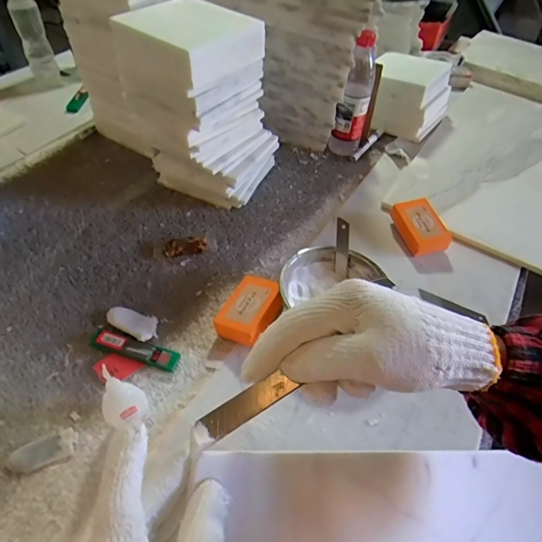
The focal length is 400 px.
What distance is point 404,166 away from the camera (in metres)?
0.82

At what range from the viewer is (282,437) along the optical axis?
17.47 inches

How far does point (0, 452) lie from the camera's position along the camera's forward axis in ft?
1.39

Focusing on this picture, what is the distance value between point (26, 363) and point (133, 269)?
186 mm

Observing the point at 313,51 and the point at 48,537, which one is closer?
the point at 48,537

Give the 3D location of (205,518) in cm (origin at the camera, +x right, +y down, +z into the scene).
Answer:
(-3.7, 13.8, 22.1)

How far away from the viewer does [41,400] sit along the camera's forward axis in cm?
46.3

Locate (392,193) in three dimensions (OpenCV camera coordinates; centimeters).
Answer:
(22.8, -14.6, 74.1)

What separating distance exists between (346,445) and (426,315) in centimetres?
26.8

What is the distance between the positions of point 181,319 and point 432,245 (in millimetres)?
406

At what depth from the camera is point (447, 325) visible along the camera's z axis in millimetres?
234

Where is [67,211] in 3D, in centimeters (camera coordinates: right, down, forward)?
(-34.6, -10.2, 67.3)

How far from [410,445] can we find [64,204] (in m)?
0.65

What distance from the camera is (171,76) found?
21.01 inches

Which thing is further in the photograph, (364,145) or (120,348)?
(364,145)

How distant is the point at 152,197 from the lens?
71.7 cm

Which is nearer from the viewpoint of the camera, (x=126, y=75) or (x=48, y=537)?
(x=48, y=537)

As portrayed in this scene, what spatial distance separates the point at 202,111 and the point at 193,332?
0.31 meters

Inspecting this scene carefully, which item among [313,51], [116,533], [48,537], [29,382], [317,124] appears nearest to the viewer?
[116,533]

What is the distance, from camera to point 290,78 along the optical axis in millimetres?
767

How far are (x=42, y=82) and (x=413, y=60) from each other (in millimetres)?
879

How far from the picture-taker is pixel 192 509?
0.23 m

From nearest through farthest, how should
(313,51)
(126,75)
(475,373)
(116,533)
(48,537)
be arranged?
(116,533), (475,373), (48,537), (126,75), (313,51)
